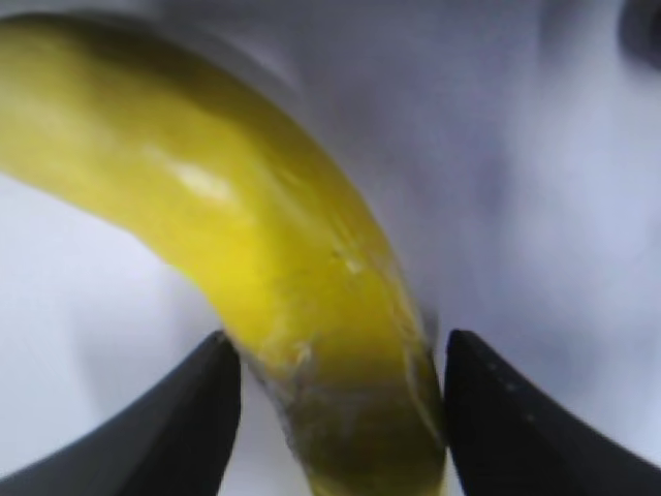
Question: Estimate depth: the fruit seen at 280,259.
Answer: approximately 8.5 cm

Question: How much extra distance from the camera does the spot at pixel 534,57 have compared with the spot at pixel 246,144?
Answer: approximately 2.0 cm

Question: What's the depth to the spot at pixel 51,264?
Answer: approximately 11.3 cm

